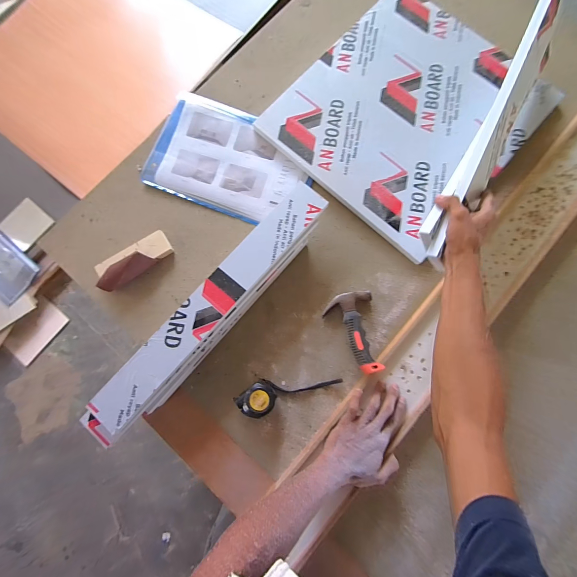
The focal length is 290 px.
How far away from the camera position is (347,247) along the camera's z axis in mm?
600

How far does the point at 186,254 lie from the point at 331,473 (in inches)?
19.12

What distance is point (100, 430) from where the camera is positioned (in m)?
0.492

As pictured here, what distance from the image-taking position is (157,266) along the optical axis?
0.598 metres

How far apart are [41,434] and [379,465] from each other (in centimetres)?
152.0

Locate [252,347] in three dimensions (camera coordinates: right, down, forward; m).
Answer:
(-0.072, 0.119, 0.573)

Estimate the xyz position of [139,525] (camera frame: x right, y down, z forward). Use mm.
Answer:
(-610, 975, 1177)

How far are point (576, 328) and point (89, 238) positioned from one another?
39.98 inches

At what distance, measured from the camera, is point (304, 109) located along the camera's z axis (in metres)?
0.627

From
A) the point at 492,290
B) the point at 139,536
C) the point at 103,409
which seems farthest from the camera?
the point at 139,536

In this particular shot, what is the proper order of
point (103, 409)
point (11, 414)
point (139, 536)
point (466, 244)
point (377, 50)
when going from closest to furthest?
1. point (466, 244)
2. point (103, 409)
3. point (377, 50)
4. point (139, 536)
5. point (11, 414)

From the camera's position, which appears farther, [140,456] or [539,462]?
[140,456]

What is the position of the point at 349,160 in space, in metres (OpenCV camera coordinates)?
(0.130, -0.274, 0.612)

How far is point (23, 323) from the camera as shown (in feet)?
4.321

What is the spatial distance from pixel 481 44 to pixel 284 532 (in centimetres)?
100.8

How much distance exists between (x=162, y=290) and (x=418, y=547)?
26.28 inches

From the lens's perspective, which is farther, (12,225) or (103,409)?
(12,225)

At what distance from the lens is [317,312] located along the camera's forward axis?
58.5 cm

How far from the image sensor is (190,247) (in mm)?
610

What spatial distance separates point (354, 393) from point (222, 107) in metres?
0.668

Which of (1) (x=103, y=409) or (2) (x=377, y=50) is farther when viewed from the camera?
(2) (x=377, y=50)

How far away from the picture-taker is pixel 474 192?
51.7cm

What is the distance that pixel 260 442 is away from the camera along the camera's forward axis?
537 millimetres
